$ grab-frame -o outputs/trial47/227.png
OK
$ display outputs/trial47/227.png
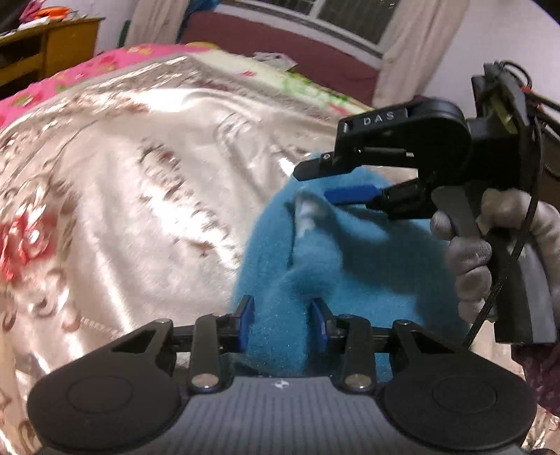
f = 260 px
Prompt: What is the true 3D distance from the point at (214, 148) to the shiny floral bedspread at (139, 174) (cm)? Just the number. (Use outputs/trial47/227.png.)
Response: 11.8

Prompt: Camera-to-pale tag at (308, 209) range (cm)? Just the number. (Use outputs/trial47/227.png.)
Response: 19.5

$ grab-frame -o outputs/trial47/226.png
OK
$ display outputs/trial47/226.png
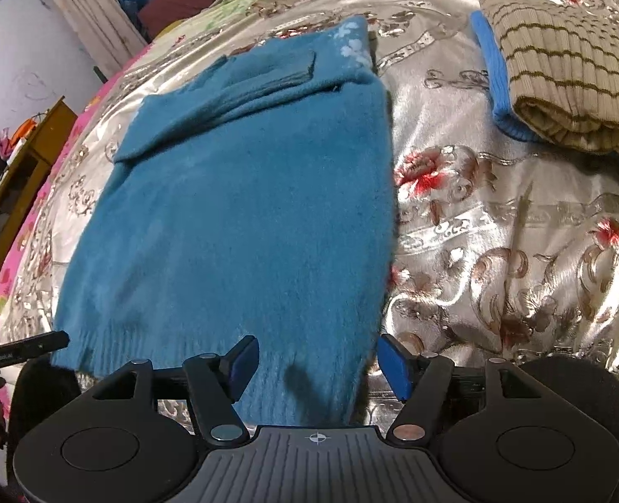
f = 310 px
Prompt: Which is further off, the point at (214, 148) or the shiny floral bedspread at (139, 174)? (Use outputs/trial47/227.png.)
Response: point at (214, 148)

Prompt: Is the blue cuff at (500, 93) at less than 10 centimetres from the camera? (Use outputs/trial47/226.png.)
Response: no

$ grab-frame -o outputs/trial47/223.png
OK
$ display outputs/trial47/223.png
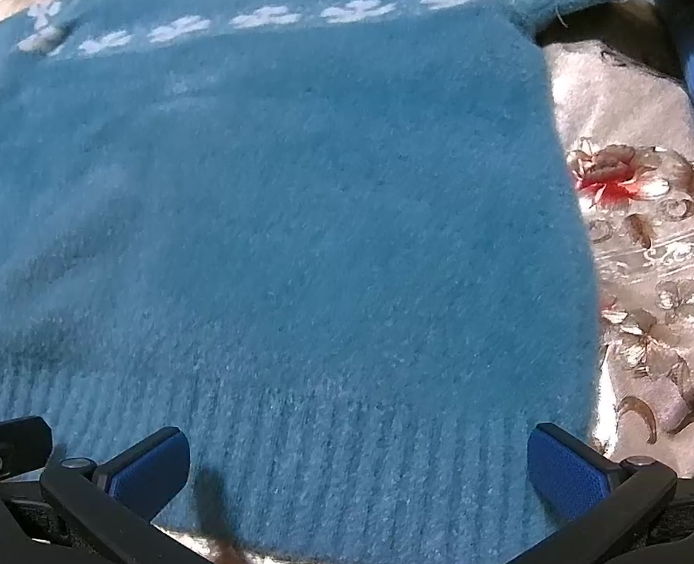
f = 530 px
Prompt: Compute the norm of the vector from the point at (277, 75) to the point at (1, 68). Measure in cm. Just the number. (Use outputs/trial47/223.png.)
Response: 26.5

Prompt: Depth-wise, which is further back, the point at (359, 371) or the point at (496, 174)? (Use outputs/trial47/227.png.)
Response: point at (496, 174)

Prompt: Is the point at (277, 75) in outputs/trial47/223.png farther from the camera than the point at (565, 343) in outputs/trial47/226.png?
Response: yes

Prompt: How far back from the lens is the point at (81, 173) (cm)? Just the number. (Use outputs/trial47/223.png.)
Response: 26.0

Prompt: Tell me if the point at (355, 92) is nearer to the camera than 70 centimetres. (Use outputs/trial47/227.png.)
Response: no

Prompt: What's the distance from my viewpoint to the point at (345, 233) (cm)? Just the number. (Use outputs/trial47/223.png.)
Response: 21.5

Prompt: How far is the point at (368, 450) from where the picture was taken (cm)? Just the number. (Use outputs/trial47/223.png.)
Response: 15.7

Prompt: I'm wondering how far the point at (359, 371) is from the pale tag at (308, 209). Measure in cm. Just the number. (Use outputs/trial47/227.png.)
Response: 14.4

